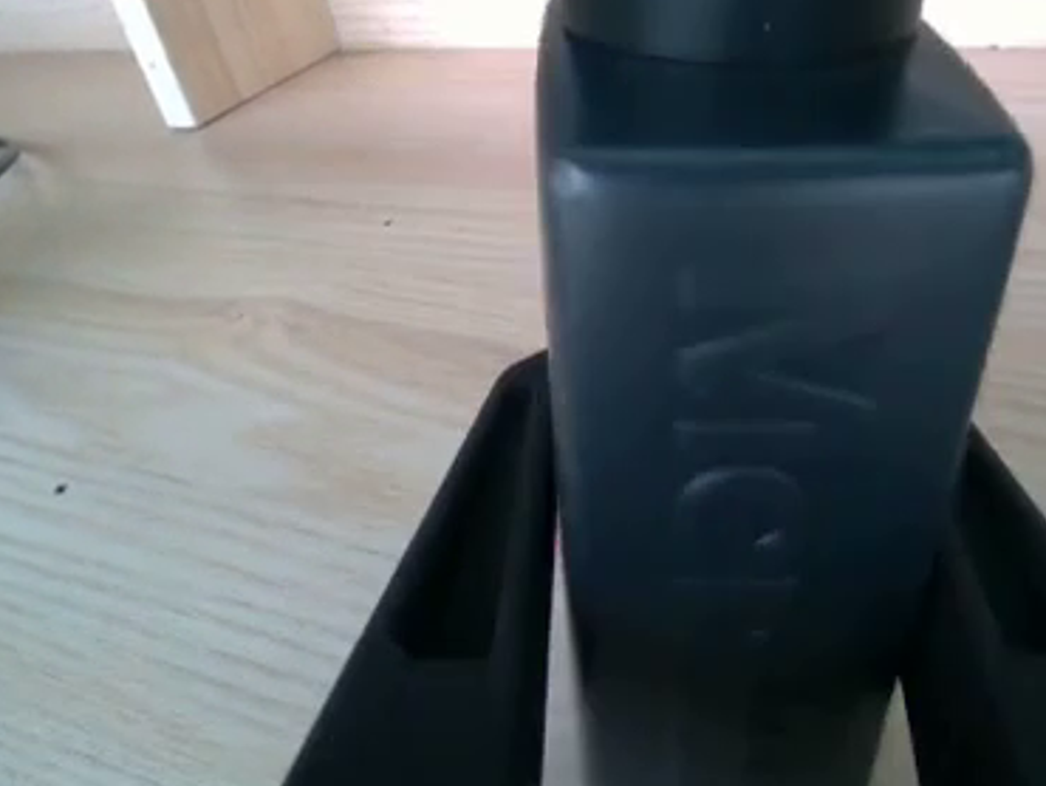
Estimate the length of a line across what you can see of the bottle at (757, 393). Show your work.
Real size ≈ 3.4 cm
Opposite edges: (552, 393), (973, 393)
Apparent size = 973 - 552 = 421 px
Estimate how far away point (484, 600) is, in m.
0.089
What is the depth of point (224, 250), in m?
0.310
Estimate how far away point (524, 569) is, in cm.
9.1
